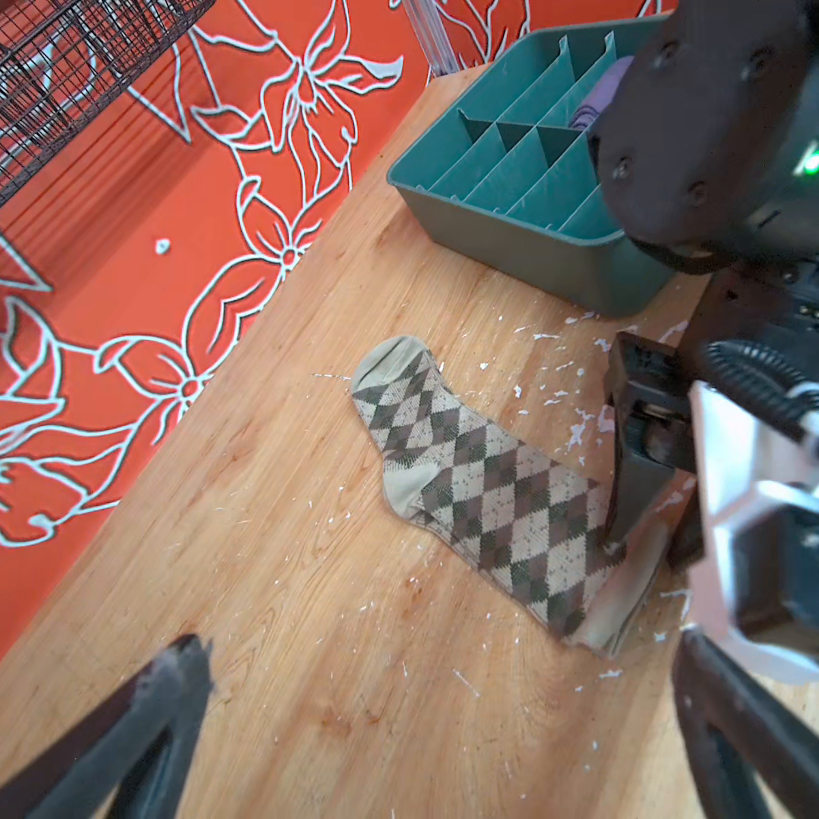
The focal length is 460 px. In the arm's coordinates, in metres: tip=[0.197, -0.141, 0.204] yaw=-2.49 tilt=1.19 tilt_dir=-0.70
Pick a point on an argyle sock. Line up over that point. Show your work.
Argyle sock: at (506, 504)
Spot straight below the gripper: (613, 732)
Error right in the image ≈ -0.042 m
Error up in the image ≈ 0.125 m
Image right, in the arm's axes = (cos(yaw), sin(yaw)) = (cos(-2.49), sin(-2.49)) = (-0.795, -0.606)
Image up, in the arm's axes = (-sin(yaw), cos(yaw)) = (0.606, -0.795)
Move = error right × image right + error up × image up = -0.042 × (-0.795, -0.606) + 0.125 × (0.606, -0.795) = (0.109, -0.074) m
Goal = tip + move = (0.197, -0.141) + (0.109, -0.074) = (0.306, -0.215) m
Length of the move = √(0.109² + (-0.074)²) = 0.132 m
Lined up already (within 0.02 m)? 0.132 ≥ 0.02, so no
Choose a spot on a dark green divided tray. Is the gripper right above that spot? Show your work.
Dark green divided tray: at (493, 177)
Spot straight below the gripper: (613, 732)
Error right in the image ≈ -0.002 m
Error up in the image ≈ 0.418 m
Image right, in the arm's axes = (cos(yaw), sin(yaw)) = (cos(-2.49), sin(-2.49)) = (-0.795, -0.606)
Image up, in the arm's axes = (-sin(yaw), cos(yaw)) = (0.606, -0.795)
Move = error right × image right + error up × image up = -0.002 × (-0.795, -0.606) + 0.418 × (0.606, -0.795) = (0.255, -0.331) m
Goal = tip + move = (0.197, -0.141) + (0.255, -0.331) = (0.452, -0.472) m
Length of the move = √(0.255² + (-0.331)²) = 0.418 m
Lined up (within 0.02 m)? 0.418 ≥ 0.02, so no
